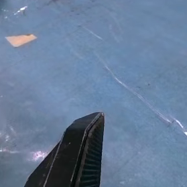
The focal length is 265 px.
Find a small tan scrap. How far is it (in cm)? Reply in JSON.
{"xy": [21, 40], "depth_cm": 27.7}
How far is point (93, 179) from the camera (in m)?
0.079
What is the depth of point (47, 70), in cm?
23.5
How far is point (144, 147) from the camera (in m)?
0.169
